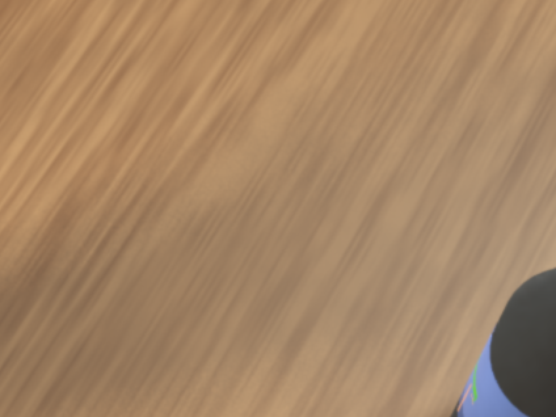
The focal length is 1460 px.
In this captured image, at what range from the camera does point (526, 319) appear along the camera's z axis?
55.8 cm

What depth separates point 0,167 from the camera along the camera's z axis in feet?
2.463

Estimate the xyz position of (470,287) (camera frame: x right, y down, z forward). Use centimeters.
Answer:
(9.6, 4.0, 73.5)

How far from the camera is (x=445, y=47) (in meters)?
0.800

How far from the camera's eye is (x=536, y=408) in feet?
1.879

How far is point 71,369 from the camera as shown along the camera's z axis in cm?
70.2

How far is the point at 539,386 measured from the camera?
560 millimetres

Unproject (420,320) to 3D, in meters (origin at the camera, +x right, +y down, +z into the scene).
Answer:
(0.070, 0.055, 0.725)

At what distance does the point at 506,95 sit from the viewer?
0.789 meters

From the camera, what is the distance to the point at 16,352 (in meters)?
0.704

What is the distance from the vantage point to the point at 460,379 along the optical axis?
712 mm

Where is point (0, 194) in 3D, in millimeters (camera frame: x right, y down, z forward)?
(-143, -7, 743)
